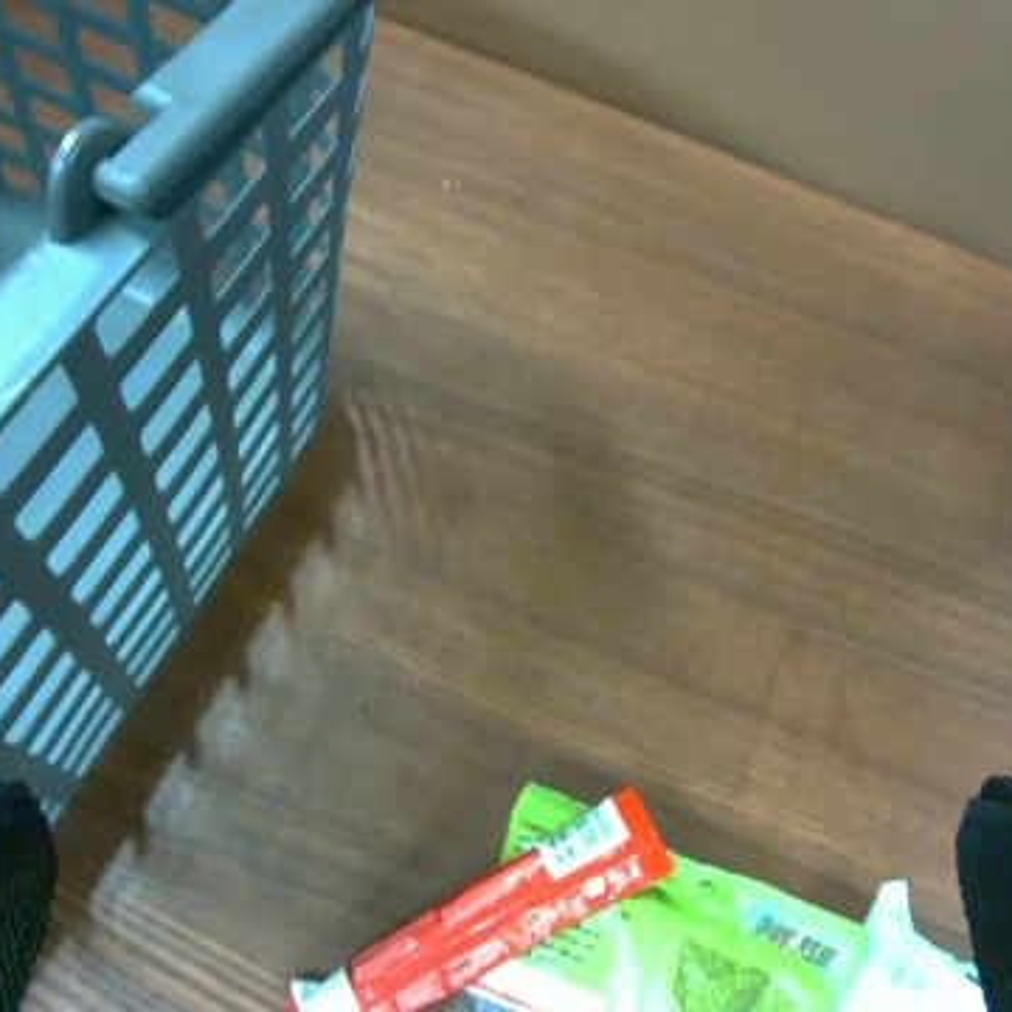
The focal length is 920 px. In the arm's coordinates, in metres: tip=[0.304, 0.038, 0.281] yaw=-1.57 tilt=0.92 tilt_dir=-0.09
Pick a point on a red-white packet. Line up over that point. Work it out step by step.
Red-white packet: at (600, 861)
Where the gripper would land: (412, 922)
Gap right in the image ≈ 0.067 m
Gap up in the image ≈ 0.022 m
Image right, in the arm's axes = (cos(yaw), sin(yaw)) = (cos(-1.57), sin(-1.57)) = (0.001, -1.000)
Image up, in the arm's axes = (-sin(yaw), cos(yaw)) = (1.000, 0.001)
Move = gap right · image right + gap up · image up = 0.067 · (0.001, -1.000) + 0.022 · (1.000, 0.001) = (0.022, -0.067) m
Target = tip + move = (0.304, 0.038) + (0.022, -0.067) = (0.326, -0.029) m
Distance to move = √(0.022² + (-0.067)²) = 0.071 m
Already lined up (within 0.02 m)? 0.071 ≥ 0.02, so no
